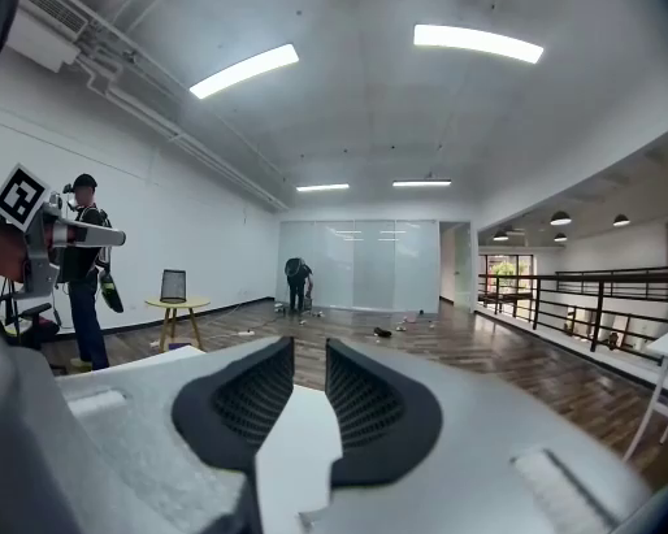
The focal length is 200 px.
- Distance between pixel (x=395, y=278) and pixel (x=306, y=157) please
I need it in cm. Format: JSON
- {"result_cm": 333.2}
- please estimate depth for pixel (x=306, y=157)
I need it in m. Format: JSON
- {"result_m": 3.827}
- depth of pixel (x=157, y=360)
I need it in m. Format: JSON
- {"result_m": 0.415}
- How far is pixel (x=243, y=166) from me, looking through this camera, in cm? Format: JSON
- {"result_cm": 335.4}
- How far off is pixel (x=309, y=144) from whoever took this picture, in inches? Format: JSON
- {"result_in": 132.6}
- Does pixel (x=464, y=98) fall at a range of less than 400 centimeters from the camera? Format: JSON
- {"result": true}
